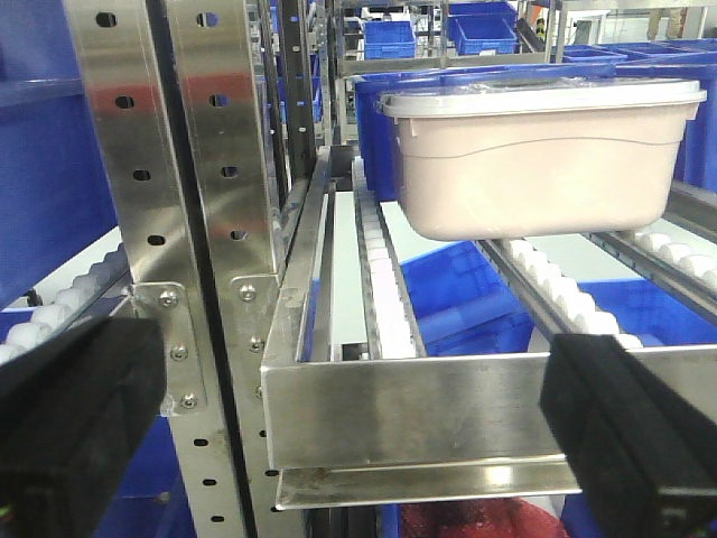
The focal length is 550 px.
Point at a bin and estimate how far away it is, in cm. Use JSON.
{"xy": [538, 157], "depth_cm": 54.1}
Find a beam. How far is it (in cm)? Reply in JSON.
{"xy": [449, 409], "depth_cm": 32.2}
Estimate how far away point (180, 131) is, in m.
0.377
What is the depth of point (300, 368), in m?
0.314
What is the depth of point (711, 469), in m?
0.076
